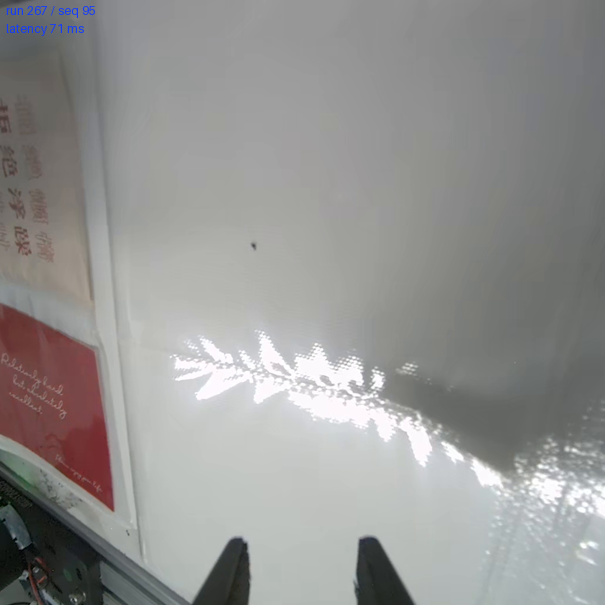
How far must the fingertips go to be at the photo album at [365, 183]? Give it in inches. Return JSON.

{"result_in": 3.7}

